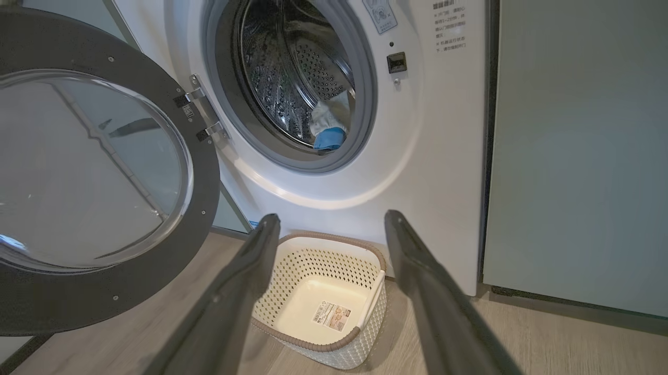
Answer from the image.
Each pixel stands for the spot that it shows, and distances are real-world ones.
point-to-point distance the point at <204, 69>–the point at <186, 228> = 30.4 cm
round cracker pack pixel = not visible
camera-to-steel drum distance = 71.4 cm
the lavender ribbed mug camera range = not in view
